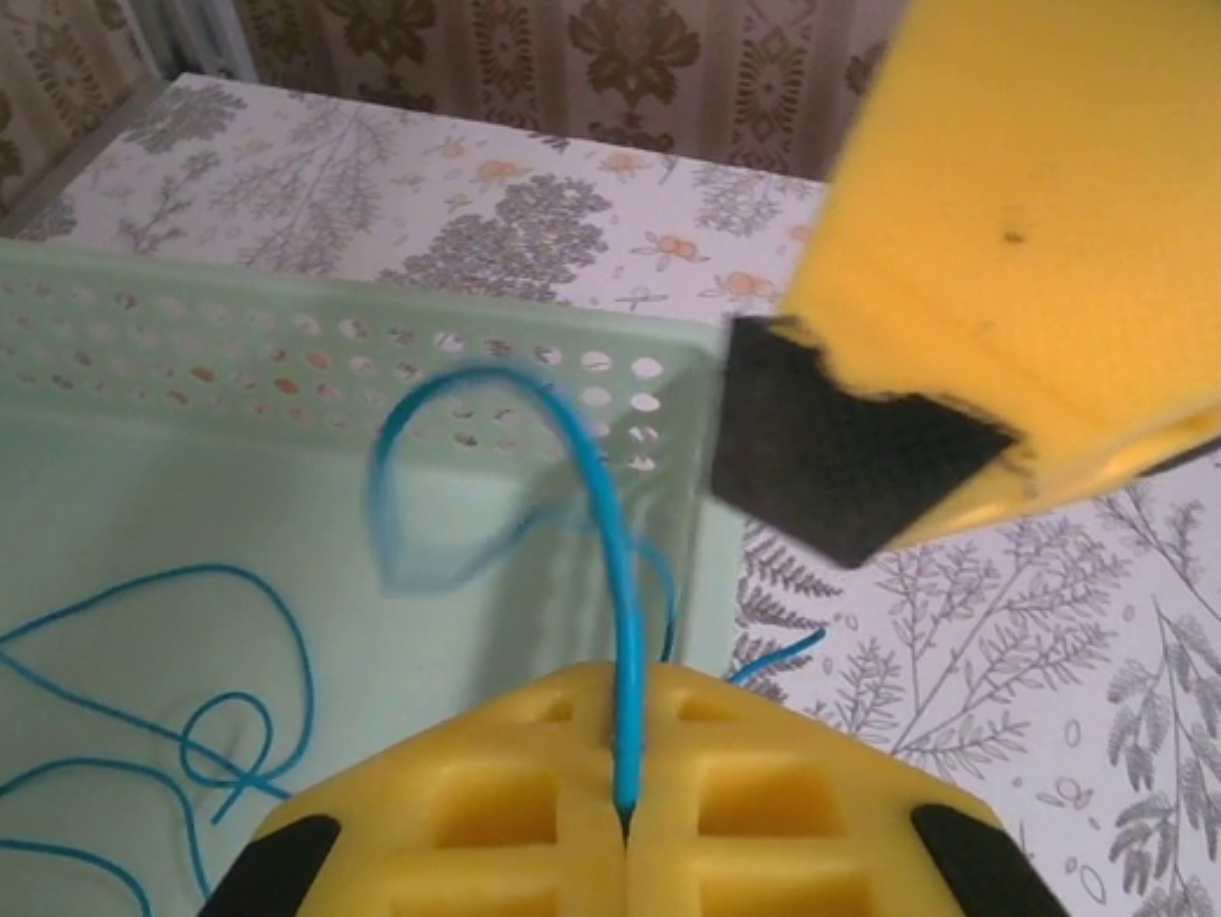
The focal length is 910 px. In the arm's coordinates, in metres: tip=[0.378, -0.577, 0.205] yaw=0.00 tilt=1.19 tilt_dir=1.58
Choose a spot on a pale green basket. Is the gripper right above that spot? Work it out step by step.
Pale green basket: pixel (202, 316)
Where the gripper would land: below the picture
Error right in the picture ≈ -0.129 m
Error up in the picture ≈ 0.164 m
Picture right, in the arm's axes = (cos(yaw), sin(yaw)) = (cos(0.00), sin(0.00)) = (1.000, 0.000)
Picture up, in the arm's axes = (-sin(yaw), cos(yaw)) = (0.000, 1.000)
Move = error right × picture right + error up × picture up = -0.129 × (1.000, 0.000) + 0.164 × (0.000, 1.000) = (-0.129, 0.164) m
Target = tip + move = (0.378, -0.577) + (-0.129, 0.164) = (0.249, -0.413) m
Length of the move = √((-0.129)² + 0.164²) = 0.209 m
Lined up (within 0.02 m)? 0.209 ≥ 0.02, so no
